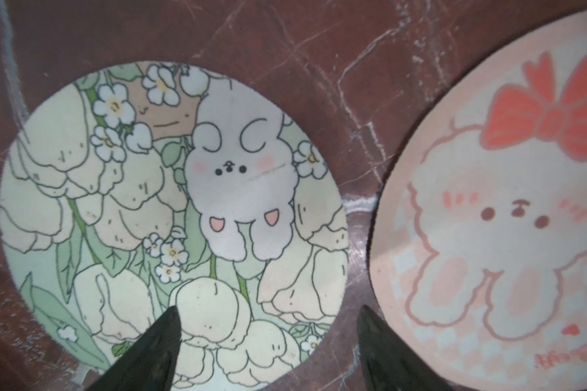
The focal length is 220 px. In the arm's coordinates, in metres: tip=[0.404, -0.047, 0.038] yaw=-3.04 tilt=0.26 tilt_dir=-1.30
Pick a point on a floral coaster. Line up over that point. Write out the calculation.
Floral coaster: at (111, 219)
Where the gripper would land: (270, 284)
Gap right in the image ≈ -0.081 m
Gap up in the image ≈ 0.032 m
Image right, in the arm's axes = (cos(yaw), sin(yaw)) = (cos(-3.04), sin(-3.04)) = (-0.995, -0.101)
Image up, in the arm's axes = (-sin(yaw), cos(yaw)) = (0.101, -0.995)
Move = gap right × image right + gap up × image up = -0.081 × (-0.995, -0.101) + 0.032 × (0.101, -0.995) = (0.084, -0.024) m
New position = tip + move = (0.404, -0.047) + (0.084, -0.024) = (0.488, -0.071) m
Distance to move = √(0.084² + (-0.024)²) = 0.087 m
Already lined up (within 0.02 m)? 0.087 ≥ 0.02, so no
